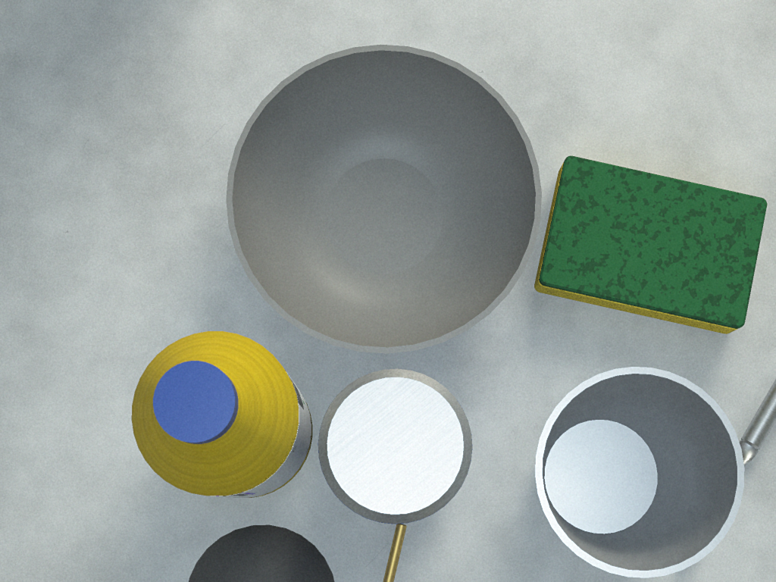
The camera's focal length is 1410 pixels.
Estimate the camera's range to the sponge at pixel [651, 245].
Around 0.706 meters.
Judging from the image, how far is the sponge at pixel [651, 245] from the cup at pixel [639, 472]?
Around 0.115 meters.
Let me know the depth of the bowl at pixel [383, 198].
Around 0.734 meters.
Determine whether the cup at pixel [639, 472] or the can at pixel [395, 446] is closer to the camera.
The can.
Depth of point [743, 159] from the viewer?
Around 0.743 meters.
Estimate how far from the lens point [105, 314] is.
Around 0.728 meters.
